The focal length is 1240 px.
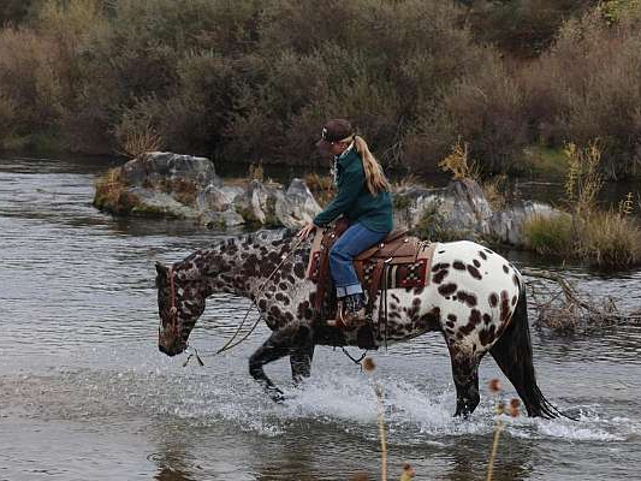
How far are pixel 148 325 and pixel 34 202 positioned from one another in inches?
473

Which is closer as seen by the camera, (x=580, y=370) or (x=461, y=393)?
(x=461, y=393)

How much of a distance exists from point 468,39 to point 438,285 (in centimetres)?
2727

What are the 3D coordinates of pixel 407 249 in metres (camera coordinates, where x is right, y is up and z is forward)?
(0.67, -0.07, 9.57)

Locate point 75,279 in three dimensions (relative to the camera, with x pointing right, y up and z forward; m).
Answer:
(-3.18, -0.51, 16.05)

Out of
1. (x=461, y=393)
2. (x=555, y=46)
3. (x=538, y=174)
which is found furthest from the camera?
(x=555, y=46)

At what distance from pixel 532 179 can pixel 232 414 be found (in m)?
21.4

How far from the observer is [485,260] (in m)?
9.40

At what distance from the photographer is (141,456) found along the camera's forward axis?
867 cm

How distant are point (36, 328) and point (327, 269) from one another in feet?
14.9

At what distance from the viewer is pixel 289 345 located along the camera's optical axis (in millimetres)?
9886

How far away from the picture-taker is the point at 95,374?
1110cm

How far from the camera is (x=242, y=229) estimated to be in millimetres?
21501

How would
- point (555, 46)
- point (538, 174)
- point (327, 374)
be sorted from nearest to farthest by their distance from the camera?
point (327, 374)
point (538, 174)
point (555, 46)

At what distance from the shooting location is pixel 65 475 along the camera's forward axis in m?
8.18

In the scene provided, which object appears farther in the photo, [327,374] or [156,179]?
[156,179]

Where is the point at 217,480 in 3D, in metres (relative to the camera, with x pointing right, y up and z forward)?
(-0.68, -1.58, 8.14)

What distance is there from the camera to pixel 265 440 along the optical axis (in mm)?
9130

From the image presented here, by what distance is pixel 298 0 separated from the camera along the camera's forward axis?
122ft

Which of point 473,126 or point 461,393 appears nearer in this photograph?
point 461,393

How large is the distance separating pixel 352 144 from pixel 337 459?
8.03 feet

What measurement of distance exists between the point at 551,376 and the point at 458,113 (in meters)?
22.0

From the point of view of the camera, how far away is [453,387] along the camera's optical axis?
425 inches
